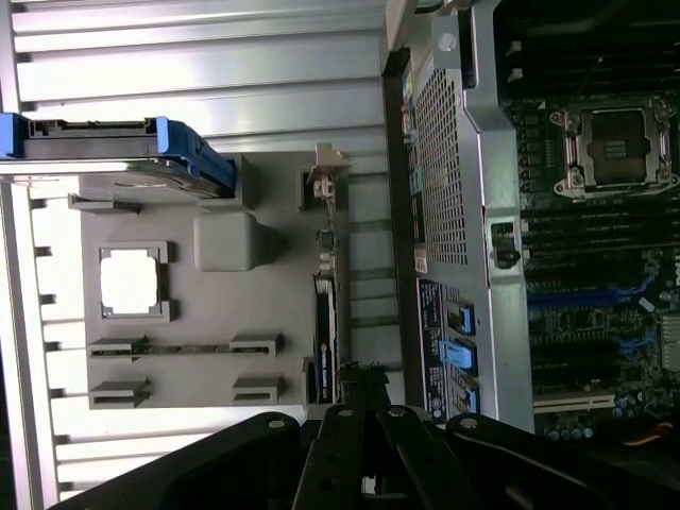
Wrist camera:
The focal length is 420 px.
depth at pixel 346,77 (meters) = 0.343
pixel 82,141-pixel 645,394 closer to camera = pixel 82,141
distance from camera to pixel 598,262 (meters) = 0.331
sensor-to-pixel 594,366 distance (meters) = 0.333
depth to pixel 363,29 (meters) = 0.341
